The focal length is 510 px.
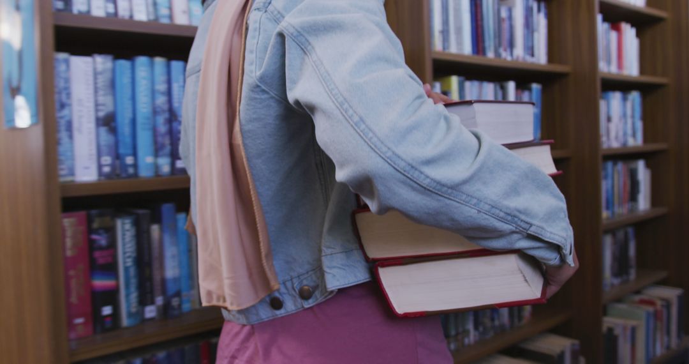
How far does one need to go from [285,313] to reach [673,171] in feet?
7.18

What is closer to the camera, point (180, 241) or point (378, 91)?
point (378, 91)

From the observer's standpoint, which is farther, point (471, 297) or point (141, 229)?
point (141, 229)

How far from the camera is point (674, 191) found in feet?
7.27

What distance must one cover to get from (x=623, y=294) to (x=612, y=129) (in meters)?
0.64

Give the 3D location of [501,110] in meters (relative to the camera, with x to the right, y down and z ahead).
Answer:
(0.21, -0.10, 0.70)

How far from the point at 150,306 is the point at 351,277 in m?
0.63

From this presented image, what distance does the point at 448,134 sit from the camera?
1.59ft

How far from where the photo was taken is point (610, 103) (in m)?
2.02

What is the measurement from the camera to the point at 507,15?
5.13ft

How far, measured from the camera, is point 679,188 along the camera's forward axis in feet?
7.26

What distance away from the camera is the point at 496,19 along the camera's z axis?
1.52 metres

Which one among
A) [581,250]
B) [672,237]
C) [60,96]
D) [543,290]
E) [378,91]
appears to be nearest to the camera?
[378,91]

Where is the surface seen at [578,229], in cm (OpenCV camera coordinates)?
(81, 17, 178)

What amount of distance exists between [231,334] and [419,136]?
40cm

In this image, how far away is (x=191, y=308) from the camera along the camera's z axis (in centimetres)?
112

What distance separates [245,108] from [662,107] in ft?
7.37

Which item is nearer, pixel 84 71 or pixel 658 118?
pixel 84 71

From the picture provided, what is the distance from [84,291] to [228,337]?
17.0 inches

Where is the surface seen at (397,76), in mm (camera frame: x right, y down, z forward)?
(49, -97, 477)

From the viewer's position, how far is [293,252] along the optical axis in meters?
0.63

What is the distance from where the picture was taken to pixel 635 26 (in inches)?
91.7

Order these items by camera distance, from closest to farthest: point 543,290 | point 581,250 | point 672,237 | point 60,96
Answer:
point 543,290
point 60,96
point 581,250
point 672,237
